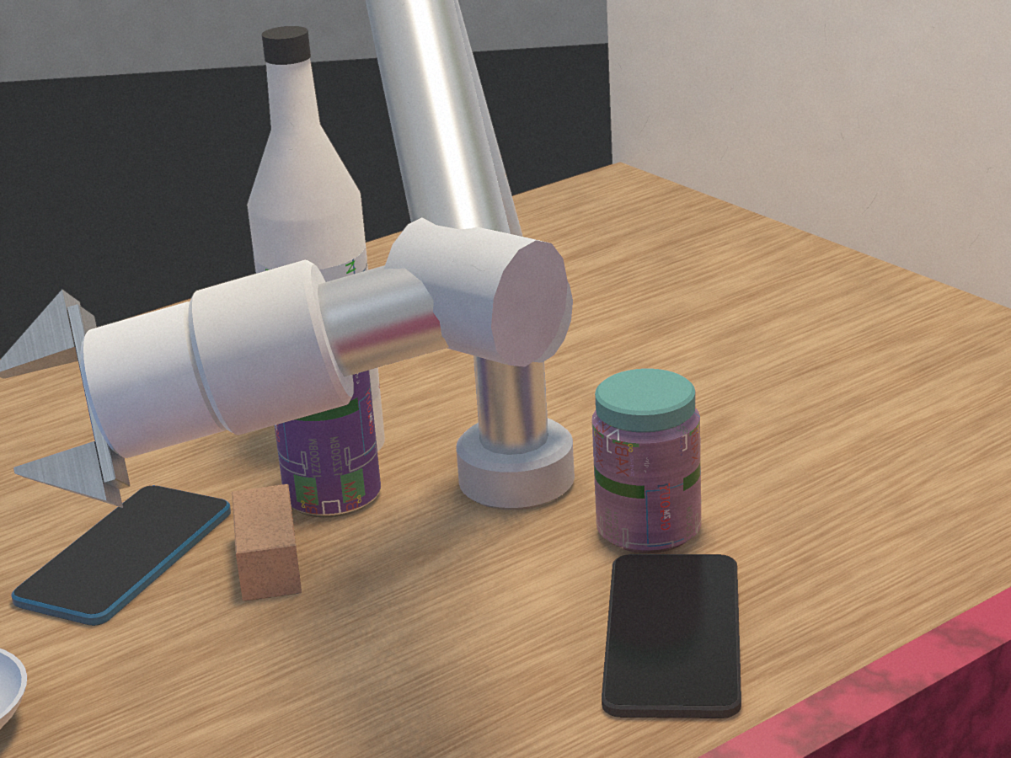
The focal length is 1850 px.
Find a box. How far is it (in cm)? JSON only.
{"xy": [265, 542], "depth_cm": 113.8}
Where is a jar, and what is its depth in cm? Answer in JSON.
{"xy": [647, 461], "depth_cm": 113.2}
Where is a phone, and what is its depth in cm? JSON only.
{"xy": [672, 637], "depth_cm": 106.9}
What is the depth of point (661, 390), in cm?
114.5
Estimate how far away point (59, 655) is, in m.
1.105
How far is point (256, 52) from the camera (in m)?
4.403
